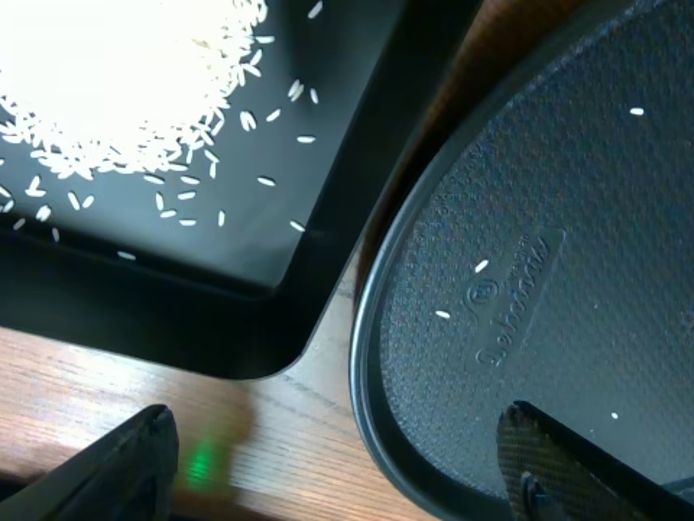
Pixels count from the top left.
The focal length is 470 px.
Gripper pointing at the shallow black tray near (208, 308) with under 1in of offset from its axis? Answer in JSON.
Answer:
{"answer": false}
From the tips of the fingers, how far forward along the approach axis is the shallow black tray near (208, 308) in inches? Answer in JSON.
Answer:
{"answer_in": 4.0}
